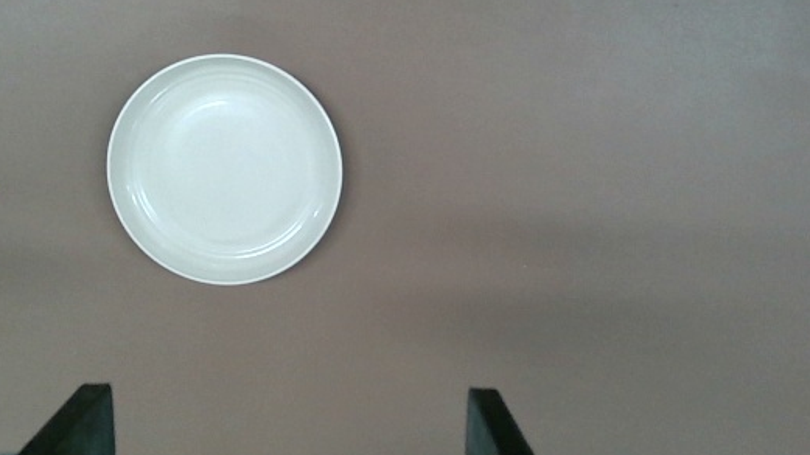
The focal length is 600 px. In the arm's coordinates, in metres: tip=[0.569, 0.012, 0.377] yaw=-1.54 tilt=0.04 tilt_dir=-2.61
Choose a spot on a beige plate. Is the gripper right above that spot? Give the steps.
Beige plate: pixel (224, 166)
Going straight down, the gripper lands at: (310, 187)
Gap right in the image ≈ -0.075 m
Gap up in the image ≈ 0.018 m
Image right, in the arm's axes = (cos(yaw), sin(yaw)) = (cos(-1.54), sin(-1.54)) = (0.031, -1.000)
Image up, in the arm's axes = (-sin(yaw), cos(yaw)) = (1.000, 0.031)
Move = gap right * image right + gap up * image up = -0.075 * (0.031, -1.000) + 0.018 * (1.000, 0.031) = (0.016, 0.076) m
Target = tip + move = (0.569, 0.012) + (0.016, 0.076) = (0.585, 0.088) m
Length of the move = sqrt(0.016^2 + 0.076^2) = 0.078 m
Lined up (within 0.02 m)? 0.078 >= 0.02, so no
